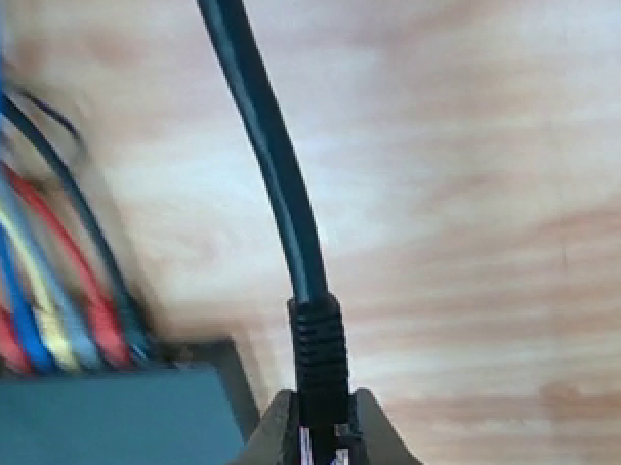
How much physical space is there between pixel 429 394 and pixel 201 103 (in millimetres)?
173

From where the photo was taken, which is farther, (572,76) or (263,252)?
(263,252)

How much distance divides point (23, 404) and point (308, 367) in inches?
12.76

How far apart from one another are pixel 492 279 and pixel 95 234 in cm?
17.8

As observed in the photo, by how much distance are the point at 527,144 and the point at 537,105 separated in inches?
0.63

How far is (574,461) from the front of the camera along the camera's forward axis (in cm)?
38.2

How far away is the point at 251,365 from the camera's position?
39.6 centimetres

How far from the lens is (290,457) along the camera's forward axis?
107mm

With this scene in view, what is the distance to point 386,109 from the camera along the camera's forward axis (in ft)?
1.035

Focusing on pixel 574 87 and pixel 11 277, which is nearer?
pixel 574 87

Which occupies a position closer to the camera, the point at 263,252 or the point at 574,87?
the point at 574,87

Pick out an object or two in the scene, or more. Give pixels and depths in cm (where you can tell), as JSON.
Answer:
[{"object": "switch", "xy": [97, 429], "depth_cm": 40.9}, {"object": "black cable", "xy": [236, 50]}]

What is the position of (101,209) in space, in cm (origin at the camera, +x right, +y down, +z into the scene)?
(-9.6, -1.0, 37.0)

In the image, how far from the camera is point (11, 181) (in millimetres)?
362

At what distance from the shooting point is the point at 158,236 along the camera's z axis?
37.0 cm

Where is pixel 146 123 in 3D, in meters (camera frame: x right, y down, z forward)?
(-0.069, -0.046, 0.342)

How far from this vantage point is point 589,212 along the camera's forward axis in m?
0.317

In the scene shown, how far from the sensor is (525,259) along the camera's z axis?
1.094 ft
